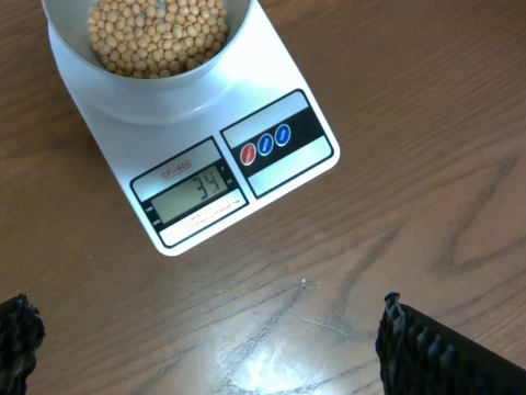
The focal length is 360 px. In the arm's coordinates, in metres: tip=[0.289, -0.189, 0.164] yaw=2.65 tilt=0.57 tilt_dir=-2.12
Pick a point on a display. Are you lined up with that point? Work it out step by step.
Display: pixel (205, 184)
Where the gripper would land: (203, 269)
Offset right in the image ≈ 0.001 m
Offset up in the image ≈ 0.060 m
Image right, in the arm's axes = (cos(yaw), sin(yaw)) = (cos(2.65), sin(2.65)) = (-0.882, 0.472)
Image up, in the arm's axes = (-sin(yaw), cos(yaw)) = (-0.472, -0.882)
Move = offset right × image right + offset up × image up = 0.001 × (-0.882, 0.472) + 0.060 × (-0.472, -0.882) = (-0.029, -0.052) m
Target = tip + move = (0.289, -0.189) + (-0.029, -0.052) = (0.260, -0.241) m
Distance to move = √((-0.029)² + (-0.052)²) = 0.060 m
Lined up (within 0.02 m)? 0.060 ≥ 0.02, so no
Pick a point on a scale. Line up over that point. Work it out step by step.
Scale: pixel (213, 135)
Where the gripper would land: (203, 269)
Offset right in the image ≈ 0.006 m
Offset up in the image ≈ 0.095 m
Image right, in the arm's axes = (cos(yaw), sin(yaw)) = (cos(2.65), sin(2.65)) = (-0.882, 0.472)
Image up, in the arm's axes = (-sin(yaw), cos(yaw)) = (-0.472, -0.882)
Move = offset right × image right + offset up × image up = 0.006 × (-0.882, 0.472) + 0.095 × (-0.472, -0.882) = (-0.050, -0.081) m
Target = tip + move = (0.289, -0.189) + (-0.050, -0.081) = (0.239, -0.270) m
Distance to move = √((-0.050)² + (-0.081)²) = 0.095 m
Lined up to begin with (within 0.02 m)? 0.095 ≥ 0.02, so no
